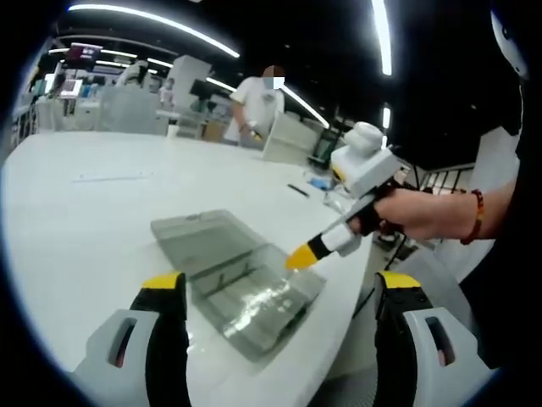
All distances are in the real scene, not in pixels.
The segment joining the spot at pixel 318,281 and the spot at pixel 346,158 has a length of 0.19 m.
Between the spot at pixel 238,76 and the spot at pixel 318,281, the one that comes first in depth is the spot at pixel 318,281.
Of the spot at pixel 163,174 and the spot at pixel 360,71, the camera is closer to the spot at pixel 163,174.
Measured in 3D, the distance from the spot at pixel 238,76 to the spot at pixel 163,174 is 4.95 m.
The spot at pixel 346,158 is at a depth of 0.19 m.
The distance between the lens and the spot at pixel 303,156 is 1.69 m.
